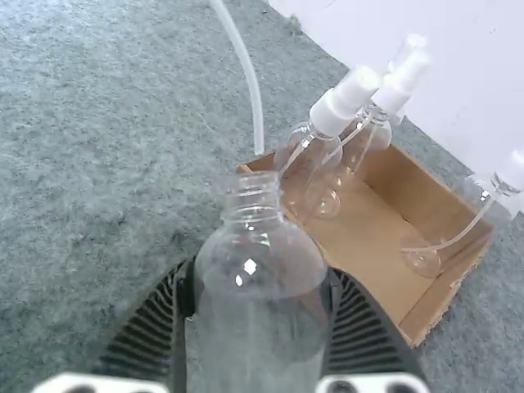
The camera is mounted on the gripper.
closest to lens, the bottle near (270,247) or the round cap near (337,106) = bottle
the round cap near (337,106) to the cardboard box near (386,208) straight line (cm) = 18
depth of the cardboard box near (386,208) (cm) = 36
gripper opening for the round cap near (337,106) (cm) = 2
